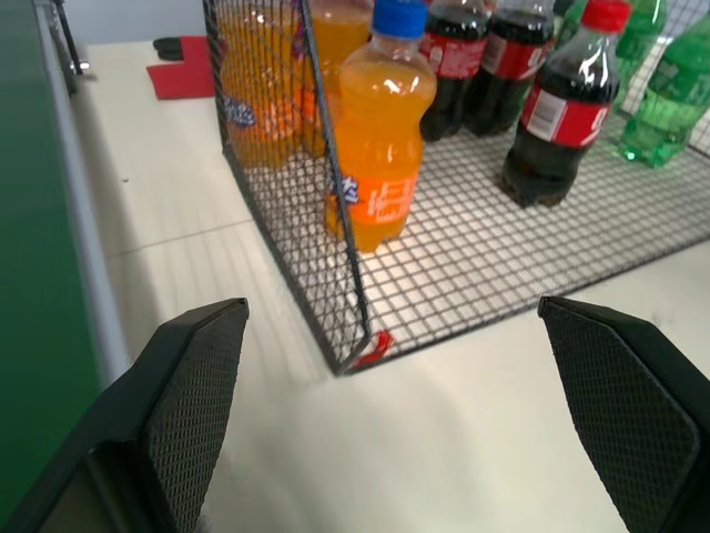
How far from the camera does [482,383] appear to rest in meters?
0.256

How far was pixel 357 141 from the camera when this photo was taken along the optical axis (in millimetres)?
257

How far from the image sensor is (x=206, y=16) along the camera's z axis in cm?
30.4

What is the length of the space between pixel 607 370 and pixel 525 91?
0.409 metres

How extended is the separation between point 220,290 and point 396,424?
0.140 meters

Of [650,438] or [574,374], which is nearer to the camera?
[650,438]

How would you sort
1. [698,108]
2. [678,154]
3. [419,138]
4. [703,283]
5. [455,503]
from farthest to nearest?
[678,154] → [698,108] → [703,283] → [419,138] → [455,503]

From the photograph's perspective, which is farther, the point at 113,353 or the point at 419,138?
the point at 419,138

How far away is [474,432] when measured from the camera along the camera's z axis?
236 millimetres

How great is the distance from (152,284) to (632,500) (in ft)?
0.917

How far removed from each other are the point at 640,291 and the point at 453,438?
0.647 ft

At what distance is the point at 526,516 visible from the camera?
0.209m

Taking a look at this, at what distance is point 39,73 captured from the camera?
1.087 ft

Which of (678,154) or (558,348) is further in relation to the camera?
(678,154)

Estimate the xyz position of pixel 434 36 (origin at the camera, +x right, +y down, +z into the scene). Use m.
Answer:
(0.067, -0.196, 0.359)

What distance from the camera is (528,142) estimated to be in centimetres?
34.0

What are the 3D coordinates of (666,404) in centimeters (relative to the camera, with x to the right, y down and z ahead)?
(4.5, 1.9, 6.2)

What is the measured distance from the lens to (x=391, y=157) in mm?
262

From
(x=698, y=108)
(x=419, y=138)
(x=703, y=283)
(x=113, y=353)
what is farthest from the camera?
(x=698, y=108)

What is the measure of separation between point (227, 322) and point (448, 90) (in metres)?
0.361

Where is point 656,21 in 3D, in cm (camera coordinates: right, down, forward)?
(31.5, -26.0, 44.5)

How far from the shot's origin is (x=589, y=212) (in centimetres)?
38.3

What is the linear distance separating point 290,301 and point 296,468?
105 millimetres
